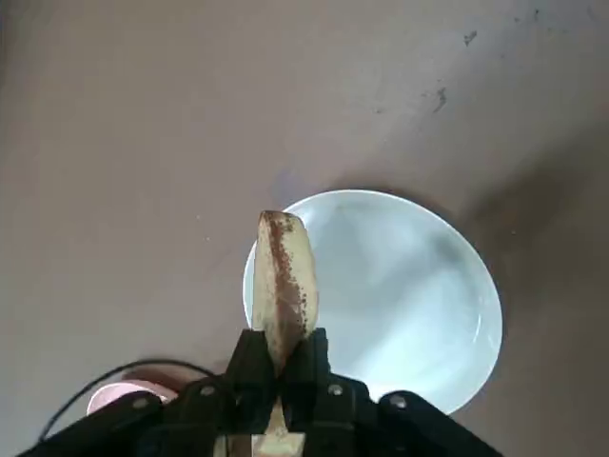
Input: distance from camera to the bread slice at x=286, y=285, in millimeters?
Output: 131 millimeters
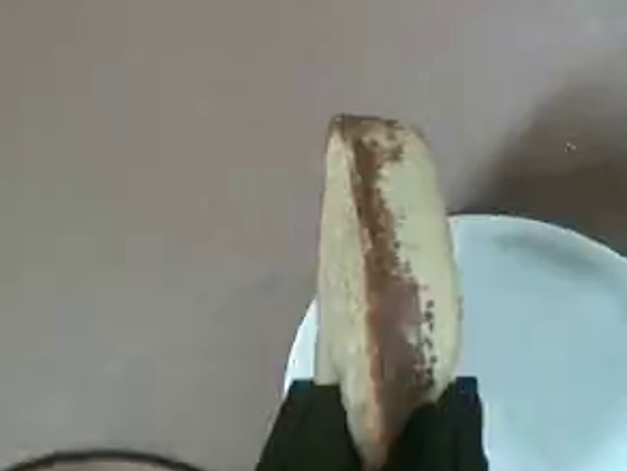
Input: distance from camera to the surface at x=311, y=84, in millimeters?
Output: 340 millimeters
